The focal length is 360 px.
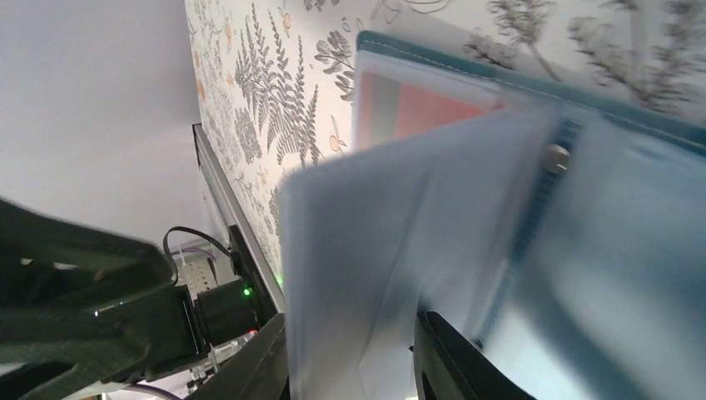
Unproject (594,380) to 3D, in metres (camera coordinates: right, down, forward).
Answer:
(0.060, 0.044, 0.089)

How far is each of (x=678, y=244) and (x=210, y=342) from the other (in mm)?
396

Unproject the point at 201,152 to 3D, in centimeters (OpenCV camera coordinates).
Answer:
(-24.3, -8.1, 56.4)

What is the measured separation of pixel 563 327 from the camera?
9.2 cm

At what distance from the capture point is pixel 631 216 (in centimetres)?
7.3

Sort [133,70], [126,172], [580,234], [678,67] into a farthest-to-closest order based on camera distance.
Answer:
[126,172], [133,70], [580,234], [678,67]

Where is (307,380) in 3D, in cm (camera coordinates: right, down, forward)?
(-1.0, 3.8, 7.7)

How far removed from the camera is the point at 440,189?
0.232 feet

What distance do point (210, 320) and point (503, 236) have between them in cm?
35.5

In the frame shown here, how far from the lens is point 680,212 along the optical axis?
6.6 centimetres

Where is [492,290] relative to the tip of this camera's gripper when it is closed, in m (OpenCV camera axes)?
(0.039, -0.008, 0.011)

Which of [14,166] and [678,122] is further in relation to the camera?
[14,166]

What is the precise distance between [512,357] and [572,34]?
9.1 cm

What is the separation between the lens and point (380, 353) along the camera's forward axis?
89mm

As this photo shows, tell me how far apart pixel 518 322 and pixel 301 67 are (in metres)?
0.16

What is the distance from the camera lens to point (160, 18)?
0.45 m

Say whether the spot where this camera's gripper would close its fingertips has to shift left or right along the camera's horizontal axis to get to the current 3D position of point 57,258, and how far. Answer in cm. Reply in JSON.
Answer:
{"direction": "left", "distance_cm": 8.8}

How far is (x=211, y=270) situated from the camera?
2.464 ft

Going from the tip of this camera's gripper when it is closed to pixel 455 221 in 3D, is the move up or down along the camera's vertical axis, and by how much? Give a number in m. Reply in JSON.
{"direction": "up", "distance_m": 0.030}

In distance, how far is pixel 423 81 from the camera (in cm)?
11.4

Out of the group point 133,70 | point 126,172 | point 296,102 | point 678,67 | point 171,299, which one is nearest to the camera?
point 678,67

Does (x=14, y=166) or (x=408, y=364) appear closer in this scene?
(x=408, y=364)

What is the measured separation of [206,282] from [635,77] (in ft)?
2.58

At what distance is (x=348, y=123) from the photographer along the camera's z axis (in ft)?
0.53

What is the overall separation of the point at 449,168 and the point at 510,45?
0.137 feet

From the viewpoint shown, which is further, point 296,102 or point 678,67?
point 296,102

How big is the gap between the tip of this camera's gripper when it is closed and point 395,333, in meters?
0.01
